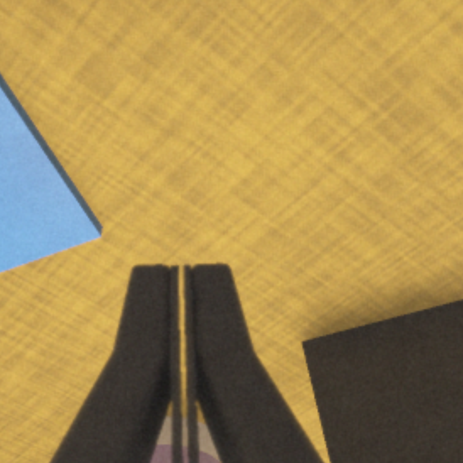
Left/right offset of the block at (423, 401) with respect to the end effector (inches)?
Should be 3.7 inches to the right.
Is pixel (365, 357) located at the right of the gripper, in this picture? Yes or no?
yes
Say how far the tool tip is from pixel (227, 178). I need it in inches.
I estimate 4.4 inches.
